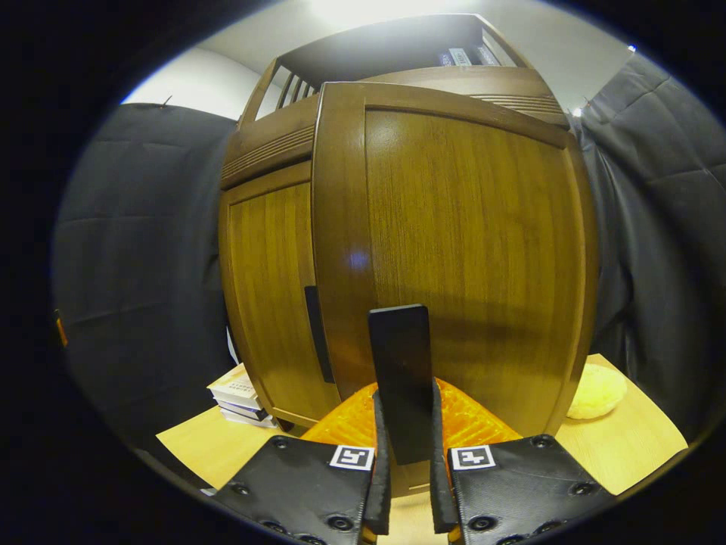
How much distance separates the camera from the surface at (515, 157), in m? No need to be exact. 0.13 m
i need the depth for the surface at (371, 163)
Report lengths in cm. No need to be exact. 13 cm
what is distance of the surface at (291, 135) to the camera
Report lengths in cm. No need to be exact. 30 cm
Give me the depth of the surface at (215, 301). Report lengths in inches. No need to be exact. 30 in
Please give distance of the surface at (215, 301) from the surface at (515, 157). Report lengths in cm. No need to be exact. 93 cm
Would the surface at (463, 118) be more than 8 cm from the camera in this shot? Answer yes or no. yes
